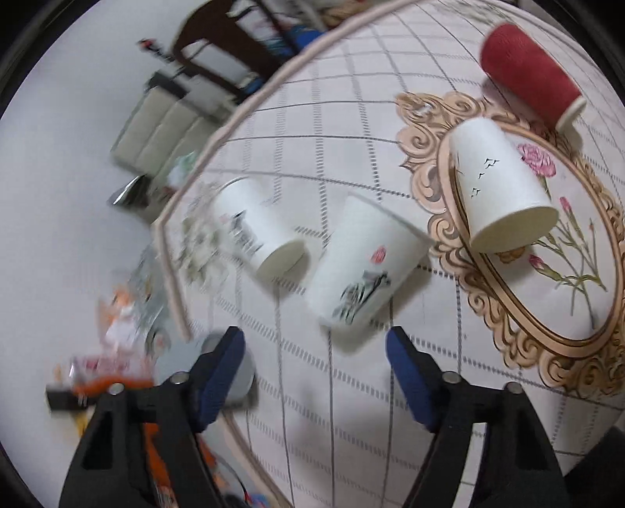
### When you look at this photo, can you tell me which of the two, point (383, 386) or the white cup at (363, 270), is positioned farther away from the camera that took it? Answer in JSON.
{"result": "point (383, 386)"}

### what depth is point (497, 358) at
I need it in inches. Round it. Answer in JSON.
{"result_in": 6}

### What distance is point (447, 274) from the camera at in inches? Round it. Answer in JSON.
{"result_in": 7}

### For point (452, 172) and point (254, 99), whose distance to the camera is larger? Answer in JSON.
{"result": "point (254, 99)"}

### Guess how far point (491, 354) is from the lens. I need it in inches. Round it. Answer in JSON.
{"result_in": 6}

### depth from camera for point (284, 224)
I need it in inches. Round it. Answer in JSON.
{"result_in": 8}

